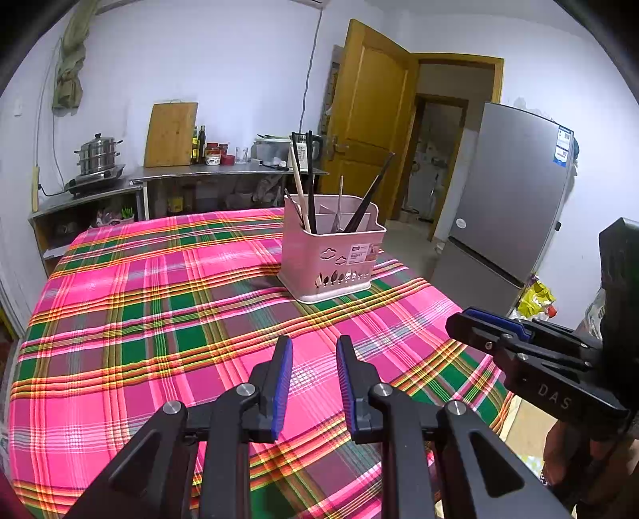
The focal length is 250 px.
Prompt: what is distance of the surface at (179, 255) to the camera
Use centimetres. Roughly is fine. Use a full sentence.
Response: The range from the camera to the surface at (179, 255) is 41 cm.

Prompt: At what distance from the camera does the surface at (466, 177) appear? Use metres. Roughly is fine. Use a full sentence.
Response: Along the camera's viewing axis, the surface at (466, 177) is 2.37 m out.

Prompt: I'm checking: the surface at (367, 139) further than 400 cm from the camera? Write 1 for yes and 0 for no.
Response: 0

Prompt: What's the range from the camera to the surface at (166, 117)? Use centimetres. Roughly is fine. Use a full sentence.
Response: Relative to the camera, the surface at (166, 117) sits at a depth of 107 cm.

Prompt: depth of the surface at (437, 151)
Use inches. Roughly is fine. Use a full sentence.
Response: The camera sees the surface at (437, 151) at a depth of 129 in.

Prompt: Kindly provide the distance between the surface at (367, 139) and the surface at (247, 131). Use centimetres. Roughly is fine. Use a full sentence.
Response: Between the surface at (367, 139) and the surface at (247, 131), the distance is 88 cm.

